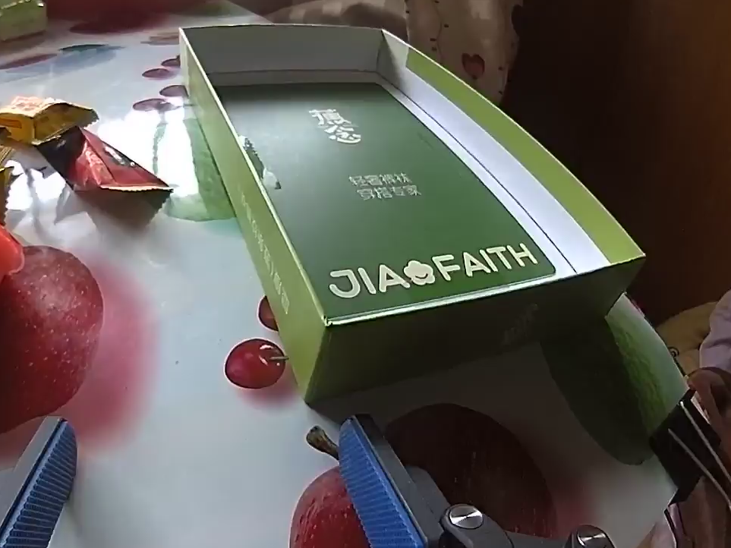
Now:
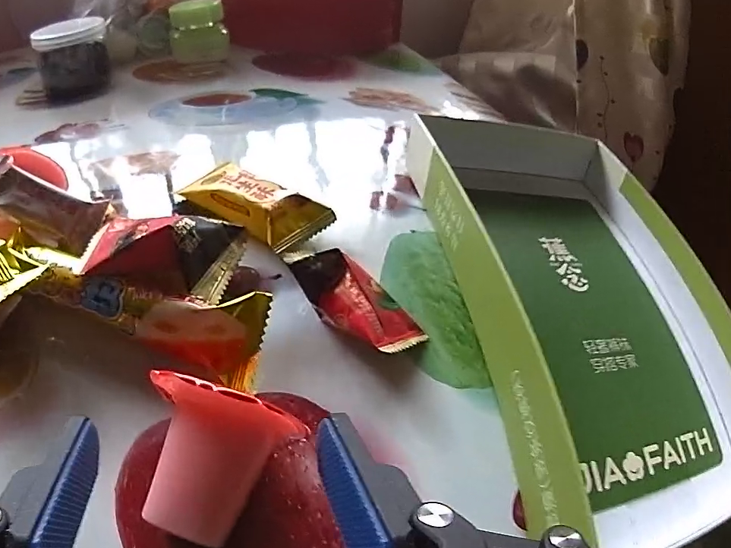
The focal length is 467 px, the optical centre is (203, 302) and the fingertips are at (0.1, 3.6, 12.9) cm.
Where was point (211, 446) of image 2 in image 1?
out of view
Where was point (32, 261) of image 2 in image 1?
out of view
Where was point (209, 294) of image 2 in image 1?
out of view
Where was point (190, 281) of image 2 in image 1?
out of view
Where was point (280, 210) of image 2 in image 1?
[43, 116]
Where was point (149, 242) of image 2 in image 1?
out of view
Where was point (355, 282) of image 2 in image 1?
[91, 149]
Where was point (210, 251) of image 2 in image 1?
out of view
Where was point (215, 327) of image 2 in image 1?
out of view
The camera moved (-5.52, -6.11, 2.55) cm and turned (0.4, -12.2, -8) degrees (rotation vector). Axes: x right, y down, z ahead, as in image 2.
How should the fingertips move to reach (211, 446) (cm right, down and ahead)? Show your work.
In image 1: out of view, so can't triangulate
Estimated depth ≈ 12.0 cm
Right of the camera = (x − centre x) × depth ÷ focal length = (211 − 203) × 12.0 ÷ 467 = 0.2 cm
Down from the camera = (y − centre y) × depth ÷ focal length = (446 − 302) × 12.0 ÷ 467 = 3.7 cm
Offset = (right, down, depth) − fingertips = (0.2, 3.7, 12.0) − (0.1, 3.6, 12.9) = (0.1, 0.1, -0.9) cm
Would closing now pinch that exact spot? yes
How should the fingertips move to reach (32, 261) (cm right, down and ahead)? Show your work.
In image 1: out of view, so can't triangulate
Estimated depth ≈ 17.9 cm
Right of the camera ≈ -6.9 cm
Down from the camera ≈ -1.7 cm
Offset = (right, down, depth) − fingertips = (-6.9, -1.7, 17.9) − (0.1, 3.6, 12.9) = (-7.0, -5.3, 5.0) cm
Would closing now pinch that exact spot? no
